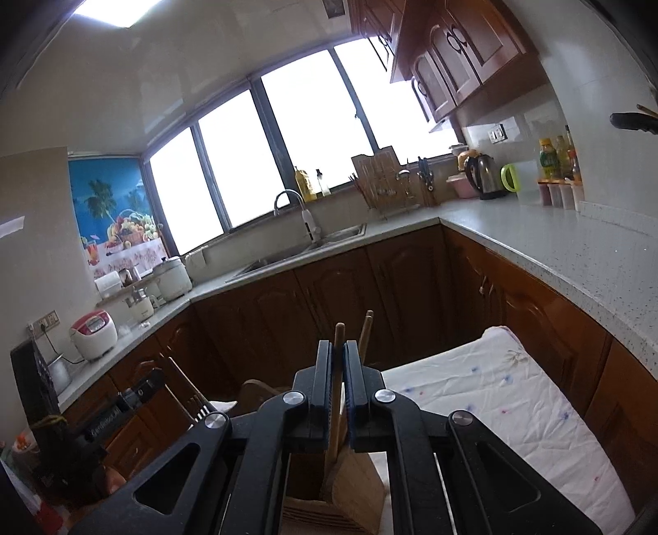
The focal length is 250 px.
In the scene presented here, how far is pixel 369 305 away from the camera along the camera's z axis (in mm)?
1208

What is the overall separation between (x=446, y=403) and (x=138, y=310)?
1661 mm

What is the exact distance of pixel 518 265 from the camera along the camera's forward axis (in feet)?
1.328

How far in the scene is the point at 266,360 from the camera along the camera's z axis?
142.5 cm

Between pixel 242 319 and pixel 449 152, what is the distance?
1.745 meters

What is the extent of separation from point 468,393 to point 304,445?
1.030 feet

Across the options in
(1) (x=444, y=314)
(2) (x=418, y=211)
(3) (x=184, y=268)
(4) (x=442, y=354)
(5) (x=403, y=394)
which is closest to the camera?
(5) (x=403, y=394)

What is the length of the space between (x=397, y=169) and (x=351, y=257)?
648 mm

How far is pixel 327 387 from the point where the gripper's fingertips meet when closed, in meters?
0.043

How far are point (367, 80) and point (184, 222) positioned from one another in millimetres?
1934

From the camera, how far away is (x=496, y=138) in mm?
1046

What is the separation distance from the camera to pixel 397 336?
125.0 cm

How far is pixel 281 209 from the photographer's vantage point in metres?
1.669

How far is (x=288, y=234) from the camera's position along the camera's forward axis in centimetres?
170.3

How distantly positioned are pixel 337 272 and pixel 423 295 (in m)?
0.425

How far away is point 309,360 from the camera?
1.383 metres

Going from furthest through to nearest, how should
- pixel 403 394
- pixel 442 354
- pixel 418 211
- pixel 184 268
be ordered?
pixel 184 268
pixel 418 211
pixel 442 354
pixel 403 394

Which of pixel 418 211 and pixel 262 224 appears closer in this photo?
pixel 418 211

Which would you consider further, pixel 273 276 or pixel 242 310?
pixel 242 310

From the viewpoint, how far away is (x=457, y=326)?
3.863 ft

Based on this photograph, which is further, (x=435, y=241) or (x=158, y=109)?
(x=158, y=109)

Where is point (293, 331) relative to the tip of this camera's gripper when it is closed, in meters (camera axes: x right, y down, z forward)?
(-0.218, 0.226, 1.192)

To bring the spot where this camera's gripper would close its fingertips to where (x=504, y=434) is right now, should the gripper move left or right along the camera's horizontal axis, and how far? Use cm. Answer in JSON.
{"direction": "right", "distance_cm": 19.6}

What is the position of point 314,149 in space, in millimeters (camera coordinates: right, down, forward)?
(-137, -959, 1653)

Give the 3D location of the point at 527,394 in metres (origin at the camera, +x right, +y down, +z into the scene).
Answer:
(0.252, 0.145, 0.234)

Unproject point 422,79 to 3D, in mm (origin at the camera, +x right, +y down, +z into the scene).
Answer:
(482, -1104, 985)

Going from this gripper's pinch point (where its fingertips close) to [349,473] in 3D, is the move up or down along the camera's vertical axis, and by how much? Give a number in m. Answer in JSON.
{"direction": "down", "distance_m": 0.100}
